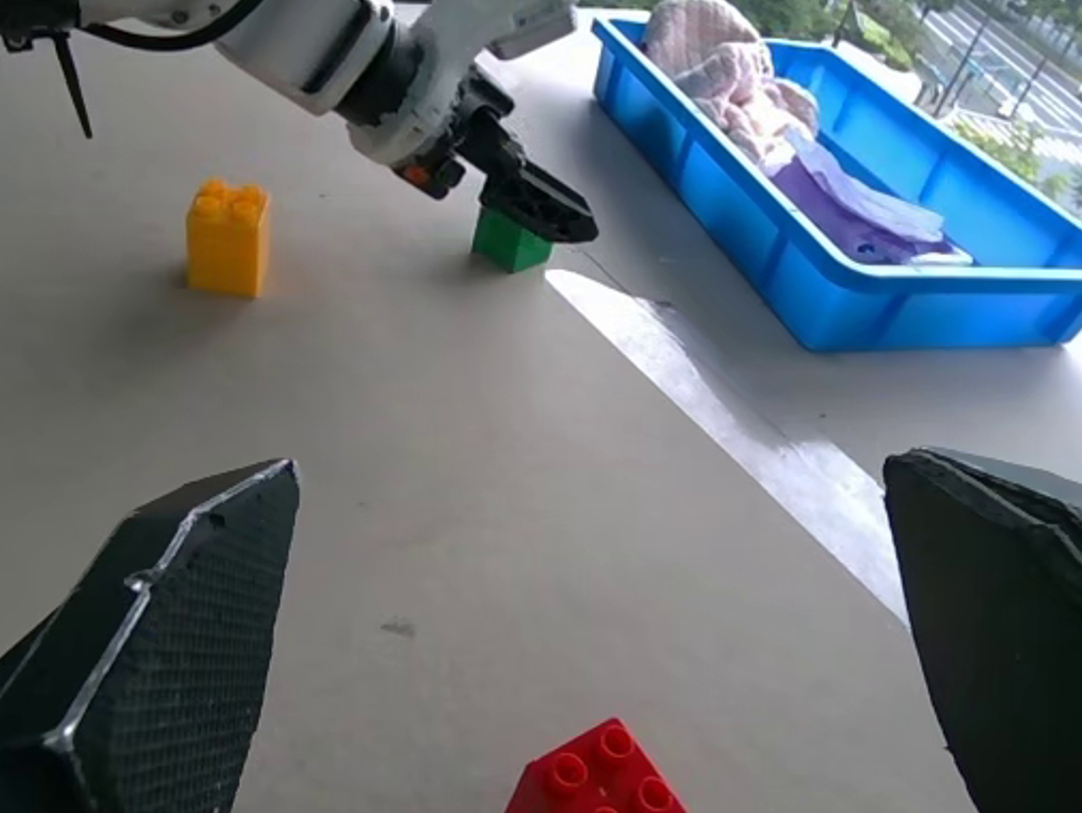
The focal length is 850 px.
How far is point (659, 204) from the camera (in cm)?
53.8
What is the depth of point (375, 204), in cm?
45.5
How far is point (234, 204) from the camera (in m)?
0.356
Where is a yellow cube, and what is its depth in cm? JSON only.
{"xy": [227, 219], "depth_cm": 35.3}
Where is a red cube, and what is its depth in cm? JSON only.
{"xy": [593, 811], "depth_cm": 20.0}
